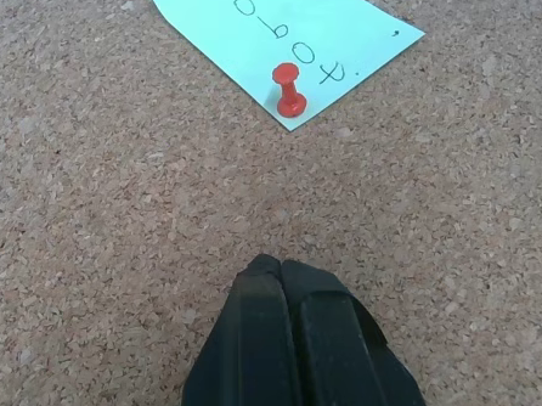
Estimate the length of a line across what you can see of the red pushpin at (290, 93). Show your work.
Real size: about 1.5 cm
Endpoints: (285, 62), (294, 117)
Apparent size = sqrt((294 - 285)^2 + (117 - 62)^2) = 56 px
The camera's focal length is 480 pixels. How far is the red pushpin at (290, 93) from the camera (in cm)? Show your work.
Distance from the camera = focal length * real size / apparent size = 480 * 1.5 / 56 = 12.9 cm
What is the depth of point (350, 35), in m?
0.14
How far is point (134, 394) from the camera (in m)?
0.10
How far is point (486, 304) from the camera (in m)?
0.10
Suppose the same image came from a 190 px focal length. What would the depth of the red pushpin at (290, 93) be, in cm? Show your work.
Distance from the camera = focal length * real size / apparent size = 190 * 1.5 / 56 = 5.1 cm
